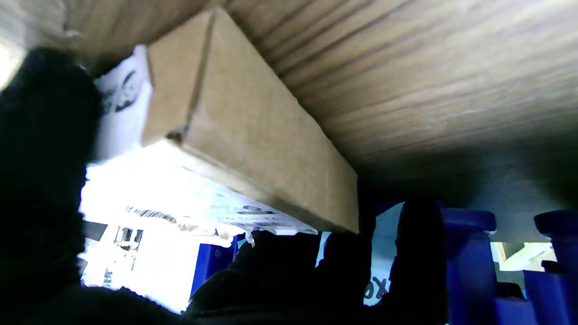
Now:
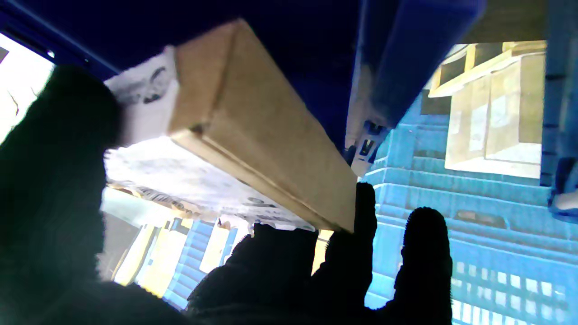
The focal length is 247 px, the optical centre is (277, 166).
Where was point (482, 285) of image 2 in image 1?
out of view
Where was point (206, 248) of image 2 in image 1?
out of view
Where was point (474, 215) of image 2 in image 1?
out of view
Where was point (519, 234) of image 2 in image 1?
out of view
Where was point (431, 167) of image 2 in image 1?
out of view
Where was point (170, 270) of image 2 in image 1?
out of view
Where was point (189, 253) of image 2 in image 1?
out of view
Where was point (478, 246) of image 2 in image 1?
out of view
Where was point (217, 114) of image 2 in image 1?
moved
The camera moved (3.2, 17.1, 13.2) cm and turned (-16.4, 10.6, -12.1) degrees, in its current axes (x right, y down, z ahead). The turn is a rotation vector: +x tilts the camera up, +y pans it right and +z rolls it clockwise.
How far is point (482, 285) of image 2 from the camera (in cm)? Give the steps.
Match in image 1: out of view, so can't triangulate
Depth ≈ 20.7 cm
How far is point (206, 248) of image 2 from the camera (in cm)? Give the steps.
Match in image 1: out of view, so can't triangulate
Depth ≈ 36.1 cm
